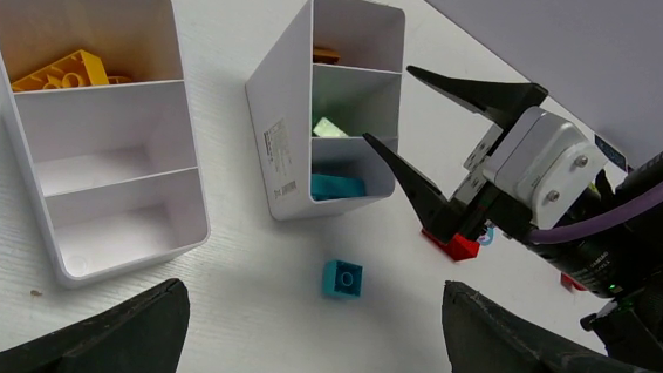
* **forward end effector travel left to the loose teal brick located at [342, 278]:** 6.8 inches.
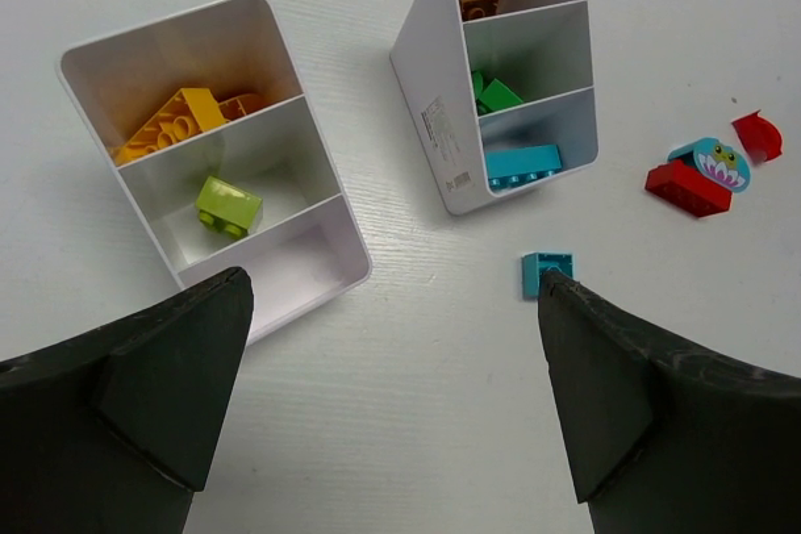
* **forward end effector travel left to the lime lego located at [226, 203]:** 4.1 inches.
